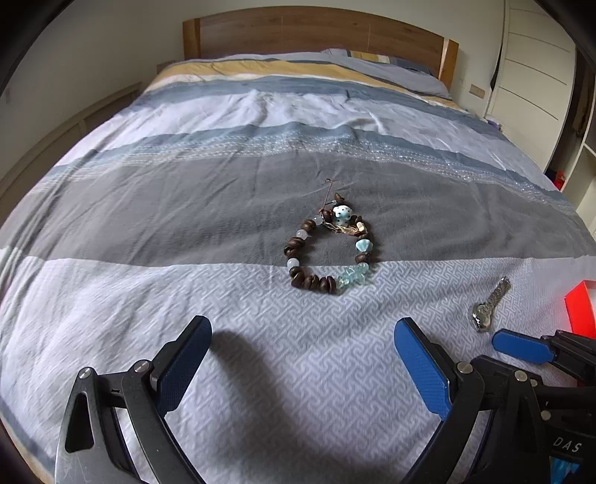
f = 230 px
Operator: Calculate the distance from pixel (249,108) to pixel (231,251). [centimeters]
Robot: 36.8 cm
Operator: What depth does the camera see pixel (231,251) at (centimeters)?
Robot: 15.3 cm
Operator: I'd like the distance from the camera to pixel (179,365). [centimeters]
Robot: 7.2 cm
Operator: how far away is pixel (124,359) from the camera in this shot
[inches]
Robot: 3.8 in
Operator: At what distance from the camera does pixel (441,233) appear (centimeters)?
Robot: 18.0 cm
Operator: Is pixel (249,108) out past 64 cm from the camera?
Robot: nope
